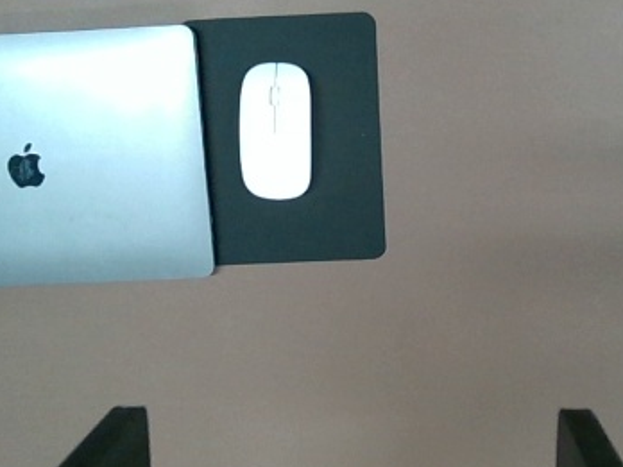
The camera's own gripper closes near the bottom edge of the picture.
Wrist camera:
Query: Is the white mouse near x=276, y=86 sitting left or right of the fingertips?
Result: Easy: left.
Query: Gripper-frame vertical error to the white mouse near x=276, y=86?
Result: It's 0.105 m up.
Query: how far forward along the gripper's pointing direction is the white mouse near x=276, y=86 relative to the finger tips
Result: The white mouse near x=276, y=86: 0.414 m.
